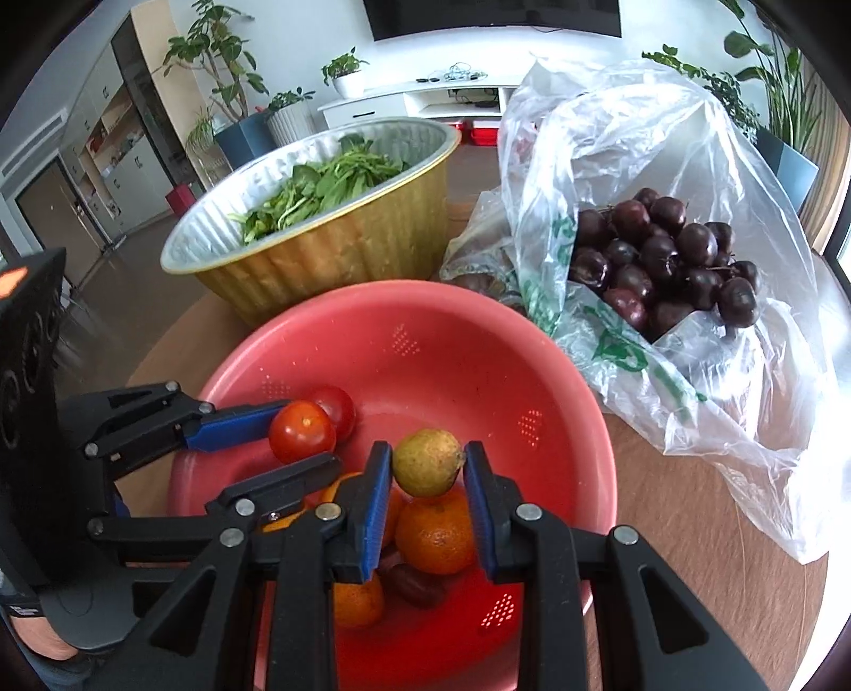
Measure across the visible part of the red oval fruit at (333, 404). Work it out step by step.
Real size ≈ 2.9 cm
Endpoints: (321, 386), (352, 431)
Size in the image = √((352 − 321)² + (431 − 386)²) = 55 px
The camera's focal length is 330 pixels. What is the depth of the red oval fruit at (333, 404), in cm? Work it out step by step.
Distance from the camera = focal length × real size ÷ size in the image = 330 × 2.9 ÷ 55 = 17.4 cm
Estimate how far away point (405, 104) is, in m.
1.30
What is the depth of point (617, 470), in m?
0.15
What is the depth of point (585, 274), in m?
0.17
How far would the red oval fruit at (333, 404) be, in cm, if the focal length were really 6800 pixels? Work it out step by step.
Distance from the camera = focal length × real size ÷ size in the image = 6800 × 2.9 ÷ 55 = 358.5 cm
